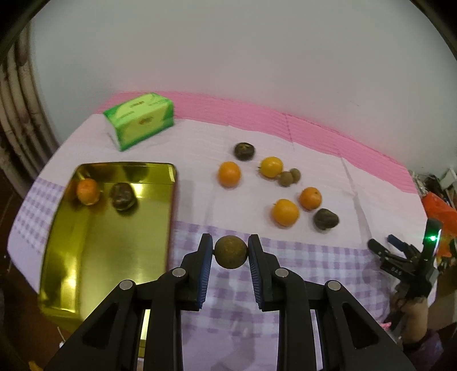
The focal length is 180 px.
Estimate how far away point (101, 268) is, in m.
0.170
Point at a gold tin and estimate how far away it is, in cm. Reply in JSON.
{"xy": [86, 256], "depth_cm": 17.2}
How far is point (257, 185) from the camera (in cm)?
29.1
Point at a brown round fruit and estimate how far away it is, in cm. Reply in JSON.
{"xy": [230, 252], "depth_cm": 10.9}
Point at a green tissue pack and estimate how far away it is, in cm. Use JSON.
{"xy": [139, 123], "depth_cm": 28.5}
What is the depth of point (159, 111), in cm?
30.3
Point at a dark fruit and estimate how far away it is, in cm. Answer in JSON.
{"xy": [326, 219], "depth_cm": 24.1}
